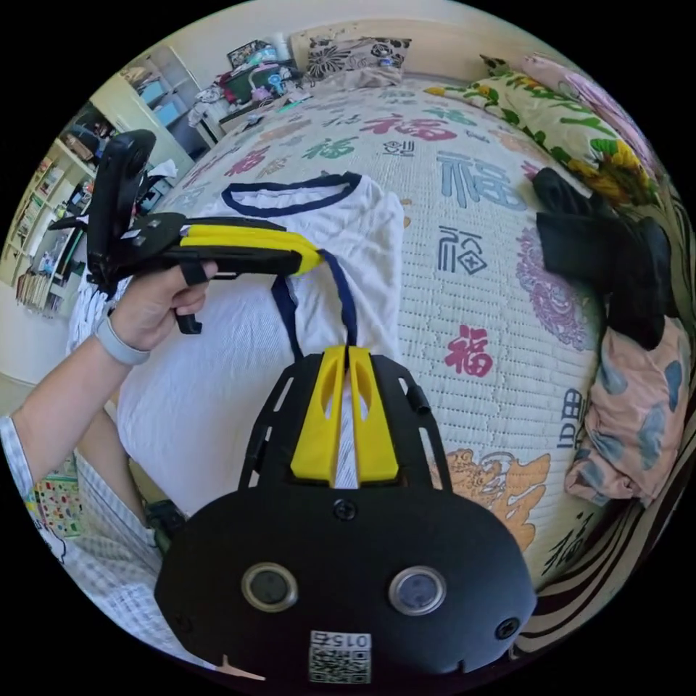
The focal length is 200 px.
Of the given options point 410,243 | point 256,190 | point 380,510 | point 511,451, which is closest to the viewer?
point 380,510

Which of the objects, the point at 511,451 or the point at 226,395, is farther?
the point at 226,395

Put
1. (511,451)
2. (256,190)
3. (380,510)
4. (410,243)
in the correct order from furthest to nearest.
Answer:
(256,190) → (410,243) → (511,451) → (380,510)

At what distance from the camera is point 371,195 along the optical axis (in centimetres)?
21.1

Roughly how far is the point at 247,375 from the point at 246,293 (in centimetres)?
9.8

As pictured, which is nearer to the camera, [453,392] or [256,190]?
[453,392]

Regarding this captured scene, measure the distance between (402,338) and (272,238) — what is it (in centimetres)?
14.2

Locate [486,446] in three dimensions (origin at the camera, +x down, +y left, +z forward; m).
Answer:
(0.082, -0.124, 0.145)

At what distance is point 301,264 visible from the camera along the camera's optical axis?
0.168m

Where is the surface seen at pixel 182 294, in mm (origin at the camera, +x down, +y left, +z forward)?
(-53, 147, 144)

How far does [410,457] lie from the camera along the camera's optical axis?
62mm

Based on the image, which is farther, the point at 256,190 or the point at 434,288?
the point at 256,190

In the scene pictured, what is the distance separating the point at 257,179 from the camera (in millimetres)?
287

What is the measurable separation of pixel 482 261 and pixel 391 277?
10.4cm

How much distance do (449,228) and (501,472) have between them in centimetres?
25.7

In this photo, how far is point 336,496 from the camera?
4.7 centimetres

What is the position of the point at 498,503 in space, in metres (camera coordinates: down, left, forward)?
(0.142, -0.145, 0.129)

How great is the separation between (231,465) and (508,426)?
27.9 cm

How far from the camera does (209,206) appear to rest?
28.3cm

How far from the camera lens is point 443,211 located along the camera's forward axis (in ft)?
0.643

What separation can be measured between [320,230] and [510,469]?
1.063 ft

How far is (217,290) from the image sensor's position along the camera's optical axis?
0.763 feet

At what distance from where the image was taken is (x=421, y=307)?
181 millimetres
